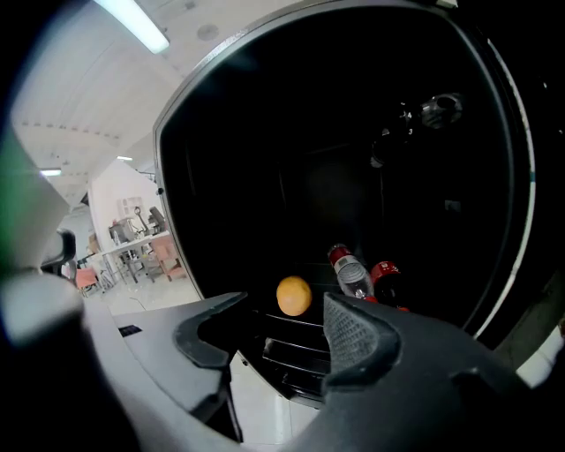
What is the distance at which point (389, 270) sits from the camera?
204 mm

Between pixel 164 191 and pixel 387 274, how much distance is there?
0.38m

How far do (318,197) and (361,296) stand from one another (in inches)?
10.76

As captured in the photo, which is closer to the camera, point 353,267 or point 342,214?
point 353,267

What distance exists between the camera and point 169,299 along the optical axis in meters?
1.45

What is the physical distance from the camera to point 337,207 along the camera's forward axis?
359mm

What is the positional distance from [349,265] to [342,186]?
20.4 centimetres

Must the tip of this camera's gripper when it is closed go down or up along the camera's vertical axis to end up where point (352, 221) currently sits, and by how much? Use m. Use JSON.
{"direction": "up", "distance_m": 0.072}

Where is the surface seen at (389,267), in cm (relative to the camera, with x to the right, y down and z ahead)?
(20.4, 7.6, 21.2)

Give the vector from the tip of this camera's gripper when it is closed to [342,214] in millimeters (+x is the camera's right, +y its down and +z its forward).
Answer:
(172, -90, 254)

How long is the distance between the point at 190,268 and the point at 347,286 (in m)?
0.29

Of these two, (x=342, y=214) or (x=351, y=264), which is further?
(x=342, y=214)

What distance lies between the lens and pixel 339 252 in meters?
0.33

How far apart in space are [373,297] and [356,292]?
41 millimetres

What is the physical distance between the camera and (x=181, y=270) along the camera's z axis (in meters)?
1.95

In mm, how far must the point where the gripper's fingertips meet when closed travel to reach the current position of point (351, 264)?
223

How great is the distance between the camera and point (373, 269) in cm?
23.7

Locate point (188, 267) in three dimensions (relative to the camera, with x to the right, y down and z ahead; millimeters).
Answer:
(-144, 61, 172)

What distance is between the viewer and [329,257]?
36.9cm

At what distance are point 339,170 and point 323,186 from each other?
0.200 ft

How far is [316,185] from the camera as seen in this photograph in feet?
1.19

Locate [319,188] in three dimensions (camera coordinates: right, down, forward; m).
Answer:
(0.099, -0.112, 0.363)

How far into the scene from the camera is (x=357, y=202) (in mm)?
329
